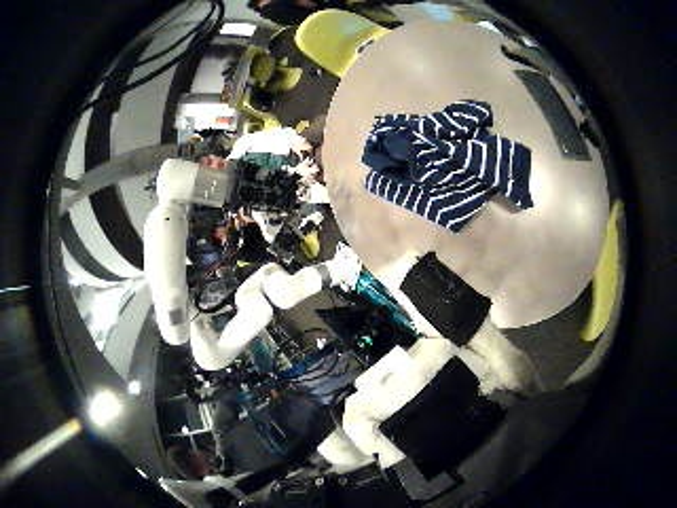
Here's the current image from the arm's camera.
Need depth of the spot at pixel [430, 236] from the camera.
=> The depth is 13.3 inches.
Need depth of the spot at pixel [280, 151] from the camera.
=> The depth is 36.2 inches.
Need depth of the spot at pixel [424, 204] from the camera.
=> The depth is 12.5 inches.
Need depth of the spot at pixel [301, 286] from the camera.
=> The depth is 18.5 inches.
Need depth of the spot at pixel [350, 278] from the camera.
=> The depth is 24.4 inches.
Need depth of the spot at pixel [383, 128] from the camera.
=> The depth is 10.6 inches.
